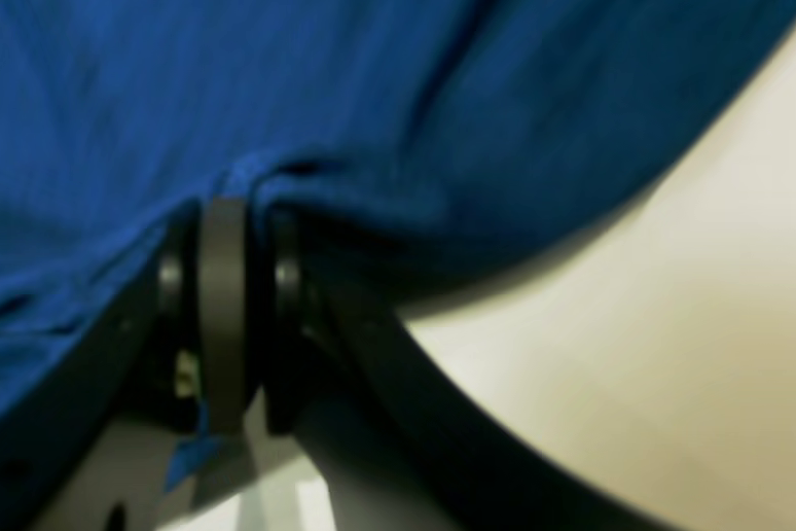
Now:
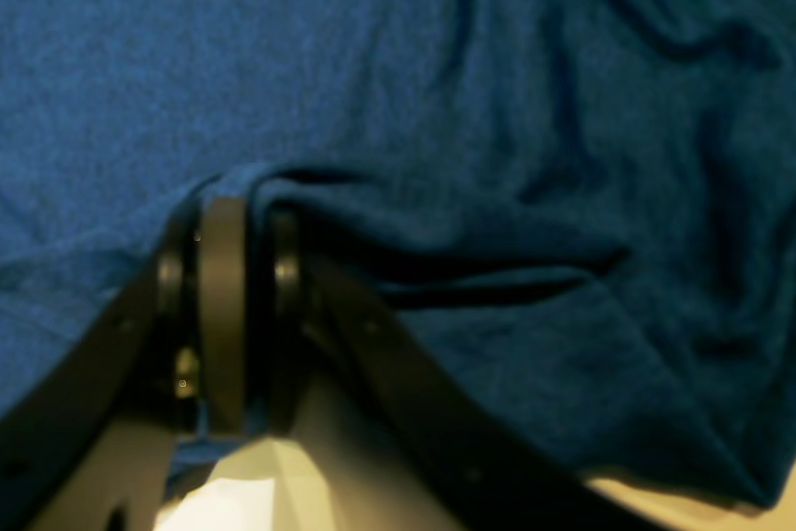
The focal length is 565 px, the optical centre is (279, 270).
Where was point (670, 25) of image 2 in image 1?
out of view
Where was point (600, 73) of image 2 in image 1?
out of view
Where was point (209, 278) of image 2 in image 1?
on the gripper
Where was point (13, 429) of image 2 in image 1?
on the gripper
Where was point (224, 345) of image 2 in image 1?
on the gripper
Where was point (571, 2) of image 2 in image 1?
out of view
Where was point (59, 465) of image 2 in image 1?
on the gripper
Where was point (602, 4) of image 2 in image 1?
out of view
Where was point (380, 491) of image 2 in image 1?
on the gripper
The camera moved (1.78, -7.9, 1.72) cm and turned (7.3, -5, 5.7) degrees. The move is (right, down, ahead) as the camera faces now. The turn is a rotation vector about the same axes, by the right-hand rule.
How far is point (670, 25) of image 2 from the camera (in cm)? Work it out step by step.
Same point in image 1: out of view, so can't triangulate
Depth ≈ 12.3 cm
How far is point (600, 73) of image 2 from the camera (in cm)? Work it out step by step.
Same point in image 1: out of view, so can't triangulate
Depth ≈ 12.8 cm
